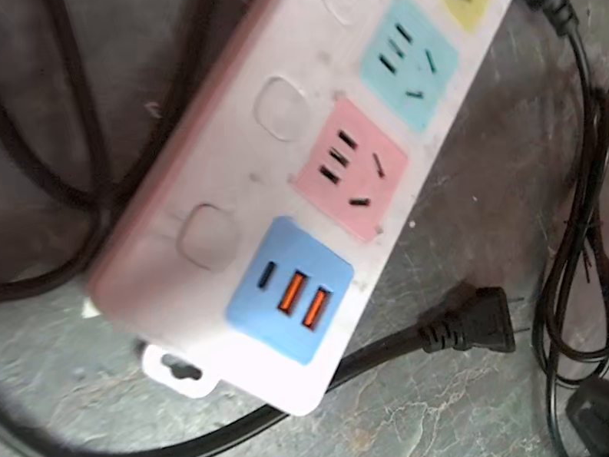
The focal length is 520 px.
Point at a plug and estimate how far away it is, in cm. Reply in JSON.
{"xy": [474, 326], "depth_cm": 22.4}
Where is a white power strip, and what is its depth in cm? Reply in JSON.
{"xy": [244, 255], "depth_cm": 15.1}
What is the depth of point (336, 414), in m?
0.21
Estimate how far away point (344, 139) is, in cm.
16.6
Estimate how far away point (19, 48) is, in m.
0.14
